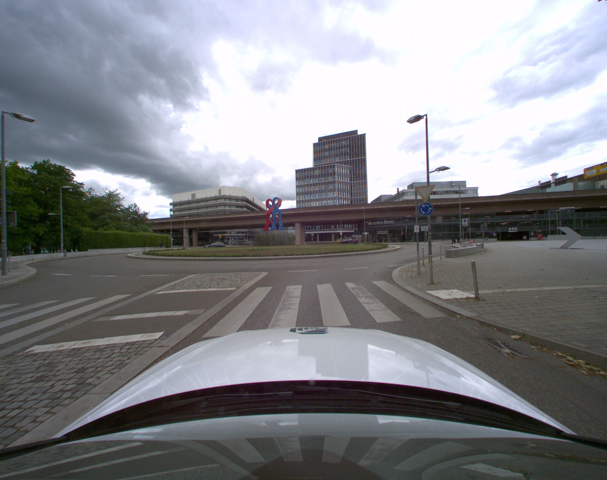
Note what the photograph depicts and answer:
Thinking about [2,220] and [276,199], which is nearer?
[2,220]

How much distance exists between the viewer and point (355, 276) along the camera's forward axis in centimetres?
947

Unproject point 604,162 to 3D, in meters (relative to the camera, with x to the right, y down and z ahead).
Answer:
(79.02, -20.04, 60.26)

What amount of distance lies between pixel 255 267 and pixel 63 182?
4284 centimetres

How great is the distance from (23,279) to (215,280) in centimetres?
994

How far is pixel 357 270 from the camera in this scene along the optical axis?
1169 cm

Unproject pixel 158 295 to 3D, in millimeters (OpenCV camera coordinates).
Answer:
(-4071, 1534, 6584)

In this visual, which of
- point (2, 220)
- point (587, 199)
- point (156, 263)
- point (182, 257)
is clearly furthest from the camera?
point (587, 199)

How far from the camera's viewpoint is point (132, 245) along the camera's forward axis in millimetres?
54683

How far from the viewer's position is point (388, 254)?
68.4 ft

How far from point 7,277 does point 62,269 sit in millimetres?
4132

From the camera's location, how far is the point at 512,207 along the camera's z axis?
63.2 meters

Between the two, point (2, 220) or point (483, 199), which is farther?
point (483, 199)

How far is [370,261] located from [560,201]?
256ft

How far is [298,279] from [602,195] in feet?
291

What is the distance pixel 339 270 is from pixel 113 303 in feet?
29.1

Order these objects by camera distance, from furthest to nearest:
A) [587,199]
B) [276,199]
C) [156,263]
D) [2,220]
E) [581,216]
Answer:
[587,199], [581,216], [276,199], [156,263], [2,220]

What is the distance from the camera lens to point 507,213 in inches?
2643

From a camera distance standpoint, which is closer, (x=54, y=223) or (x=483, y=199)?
(x=54, y=223)

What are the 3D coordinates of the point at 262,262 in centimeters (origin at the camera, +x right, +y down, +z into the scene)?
(-287, 157, 1634)

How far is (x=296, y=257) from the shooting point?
1882 centimetres

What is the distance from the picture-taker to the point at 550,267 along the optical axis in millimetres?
9280

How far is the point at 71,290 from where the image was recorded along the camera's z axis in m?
8.55
